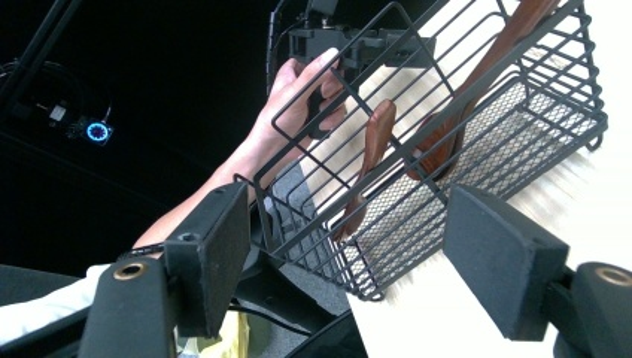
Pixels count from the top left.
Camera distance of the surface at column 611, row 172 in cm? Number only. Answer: 20.8
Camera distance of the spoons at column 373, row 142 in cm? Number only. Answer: 14.3
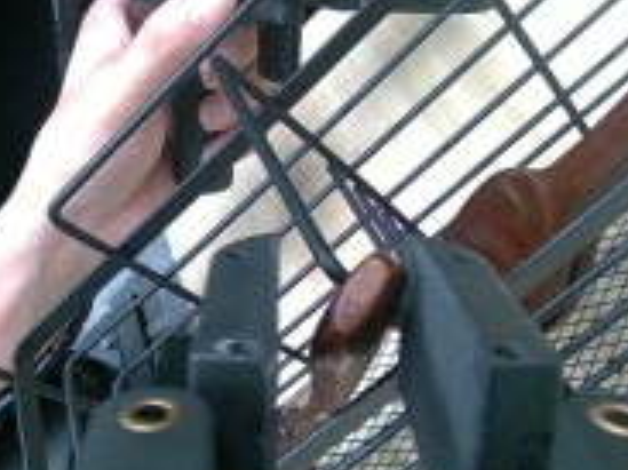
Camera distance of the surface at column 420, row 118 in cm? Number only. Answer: 32.4
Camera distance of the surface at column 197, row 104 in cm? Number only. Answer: 27.9
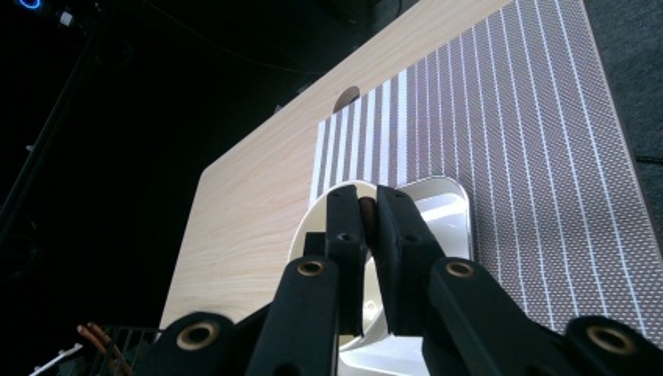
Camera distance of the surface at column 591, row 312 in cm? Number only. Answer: 17.6
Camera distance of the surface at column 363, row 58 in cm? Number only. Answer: 44.1
